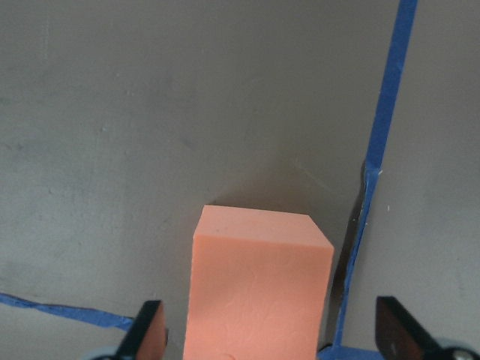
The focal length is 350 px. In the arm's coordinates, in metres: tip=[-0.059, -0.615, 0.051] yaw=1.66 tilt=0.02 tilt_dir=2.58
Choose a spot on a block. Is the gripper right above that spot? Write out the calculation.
Block: pixel (259, 293)
Where the gripper would land: (267, 306)
Error right in the image ≈ -0.004 m
Error up in the image ≈ 0.010 m
Image right, in the arm's axes = (cos(yaw), sin(yaw)) = (cos(1.66), sin(1.66)) = (-0.089, 0.996)
Image up, in the arm's axes = (-sin(yaw), cos(yaw)) = (-0.996, -0.089)
Move = error right × image right + error up × image up = -0.004 × (-0.089, 0.996) + 0.010 × (-0.996, -0.089) = (-0.010, -0.005) m
Goal = tip + move = (-0.059, -0.615) + (-0.010, -0.005) = (-0.069, -0.620) m
Length of the move = √((-0.010)² + (-0.005)²) = 0.011 m
Lined up (within 0.02 m)? 0.011 < 0.02, so yes
